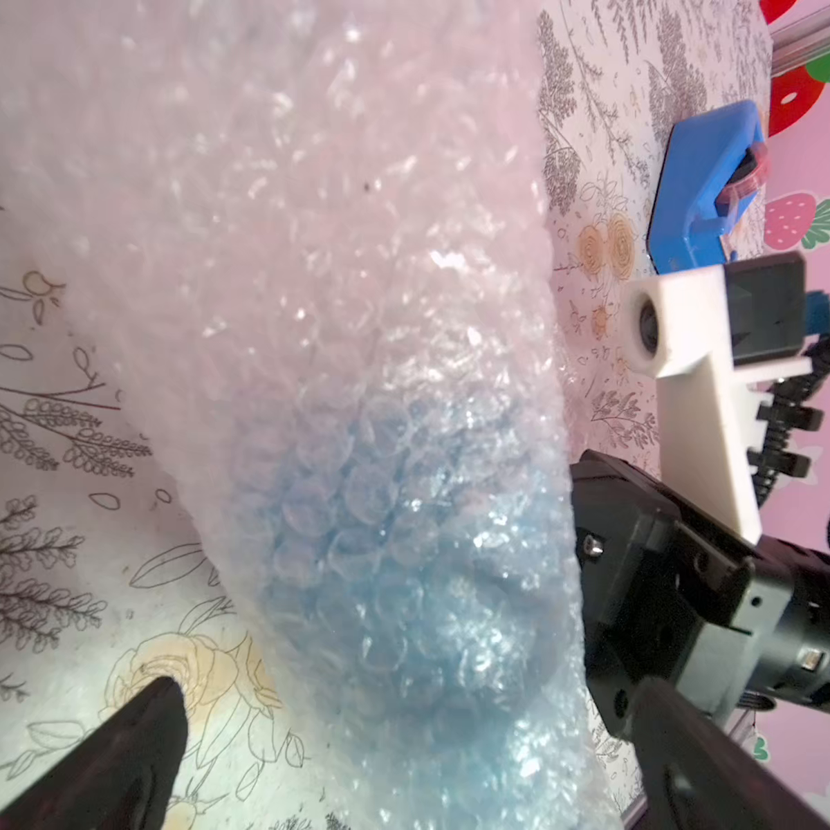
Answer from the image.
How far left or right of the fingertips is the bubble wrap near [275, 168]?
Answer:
0.02 m left
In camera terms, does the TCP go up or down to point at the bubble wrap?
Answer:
up
